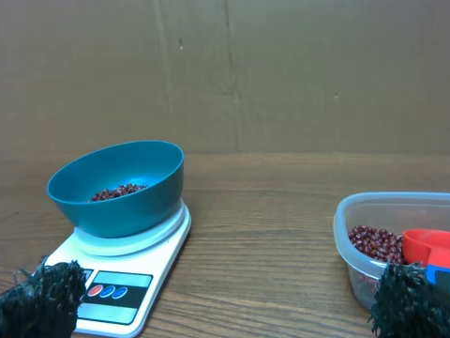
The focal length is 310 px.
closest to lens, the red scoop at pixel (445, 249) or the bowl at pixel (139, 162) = red scoop
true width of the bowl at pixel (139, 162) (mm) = 138
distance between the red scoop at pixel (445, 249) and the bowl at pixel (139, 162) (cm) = 39.0
